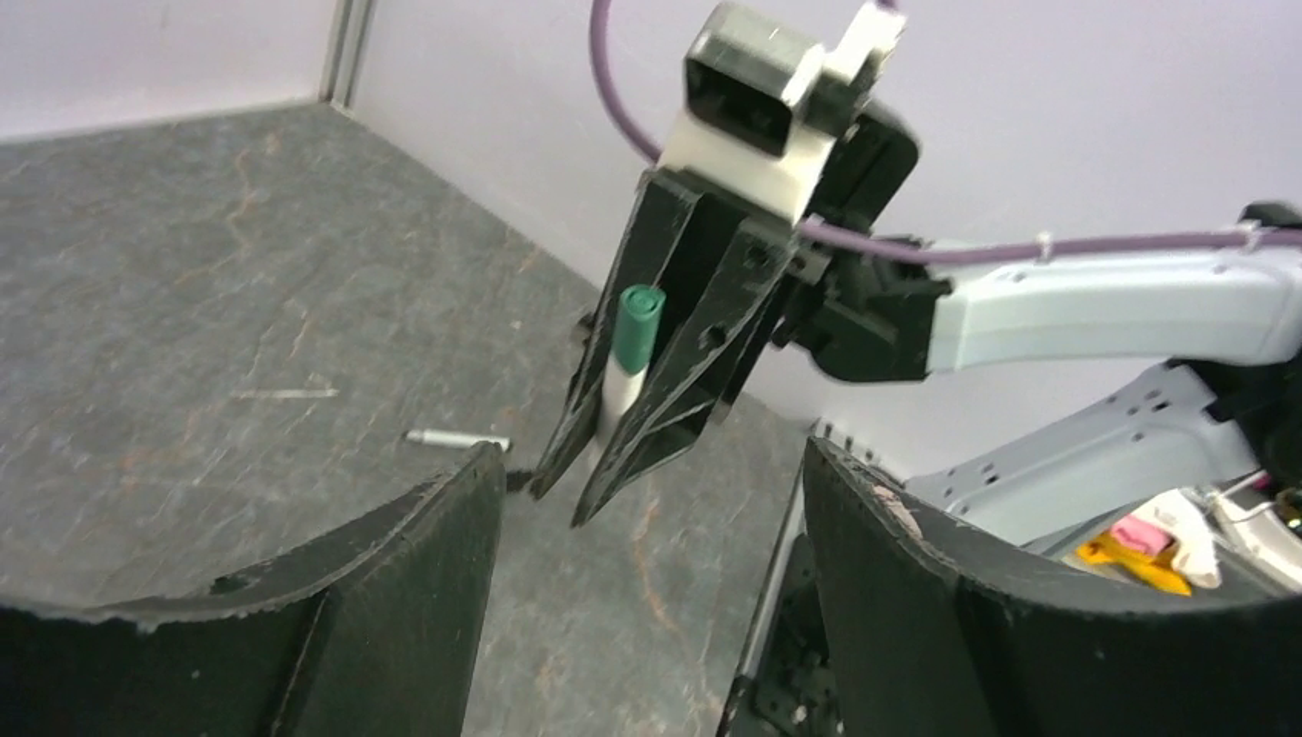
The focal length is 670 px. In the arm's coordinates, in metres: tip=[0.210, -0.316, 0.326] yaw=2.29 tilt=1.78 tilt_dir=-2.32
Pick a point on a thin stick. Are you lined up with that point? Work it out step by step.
Thin stick: pixel (284, 393)
Spot straight below the gripper: below the image
Offset right in the image ≈ -0.153 m
Offset up in the image ≈ 0.268 m
Image right, in the arm's axes = (cos(yaw), sin(yaw)) = (cos(2.29), sin(2.29)) = (-0.659, 0.752)
Image up, in the arm's axes = (-sin(yaw), cos(yaw)) = (-0.752, -0.659)
Move = offset right × image right + offset up × image up = -0.153 × (-0.659, 0.752) + 0.268 × (-0.752, -0.659) = (-0.101, -0.292) m
Target = tip + move = (0.210, -0.316) + (-0.101, -0.292) = (0.109, -0.608) m
Distance to move = √((-0.101)² + (-0.292)²) = 0.309 m
Lined up (within 0.02 m)? 0.309 ≥ 0.02, so no
